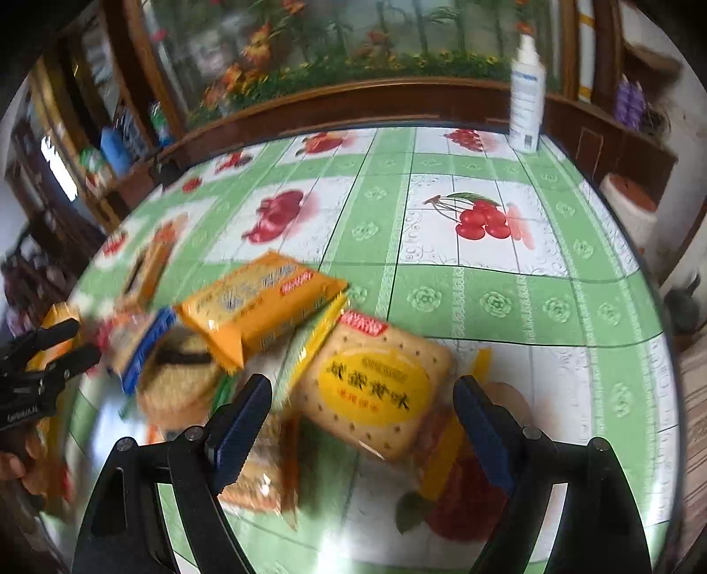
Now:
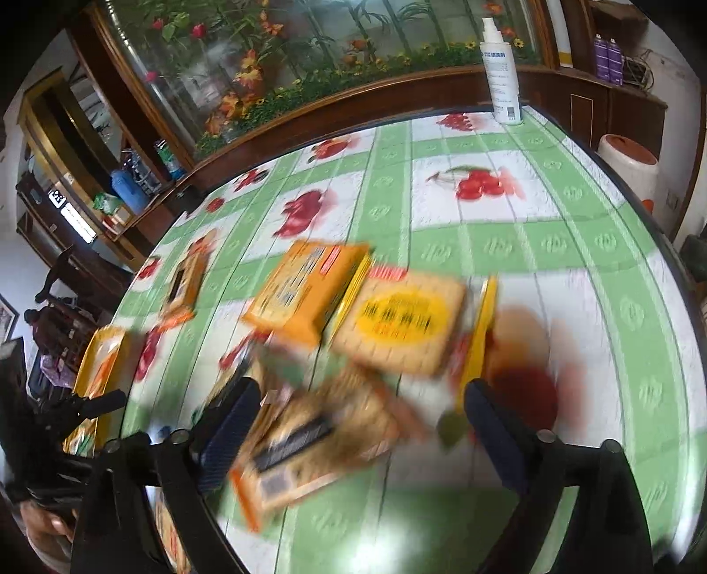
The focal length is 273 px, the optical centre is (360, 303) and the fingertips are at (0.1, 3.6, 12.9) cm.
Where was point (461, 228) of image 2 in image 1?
[457, 270]
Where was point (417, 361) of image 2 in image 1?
[383, 441]
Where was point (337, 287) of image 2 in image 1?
[293, 311]
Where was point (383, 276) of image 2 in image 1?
[358, 325]
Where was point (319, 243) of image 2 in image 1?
[291, 259]
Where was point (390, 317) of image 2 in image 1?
[360, 382]
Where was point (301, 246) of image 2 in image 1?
[271, 258]
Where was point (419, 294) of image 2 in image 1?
[398, 357]
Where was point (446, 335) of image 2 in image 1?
[422, 416]
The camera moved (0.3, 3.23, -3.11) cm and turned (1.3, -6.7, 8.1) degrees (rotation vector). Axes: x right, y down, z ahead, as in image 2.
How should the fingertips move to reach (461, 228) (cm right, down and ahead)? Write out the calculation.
Same point in image 1: (457, 270)
Lens distortion: too large to triangulate
Depth ≈ 20.8 cm
Right of the camera ≈ 8.4 cm
Down from the camera ≈ -6.3 cm
Offset = (right, down, depth) - fingertips = (8.4, -6.3, 20.8) - (0.1, 3.6, 12.9) = (8.3, -9.9, 7.9) cm
Would closing now pinch that exact spot? no
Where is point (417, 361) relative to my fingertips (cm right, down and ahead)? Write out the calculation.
Same point in image 1: (383, 441)
Lens distortion: too large to triangulate
Depth ≈ 14.1 cm
Right of the camera = (x - centre x) · depth / focal length = (417 - 360) · 14.1 / 273 = 2.9 cm
Down from the camera = (y - centre y) · depth / focal length = (361 - 303) · 14.1 / 273 = 3.0 cm
Offset = (right, down, depth) - fingertips = (2.9, 3.0, 14.1) - (0.1, 3.6, 12.9) = (2.8, -0.6, 1.2) cm
Would closing now pinch that exact spot? maybe
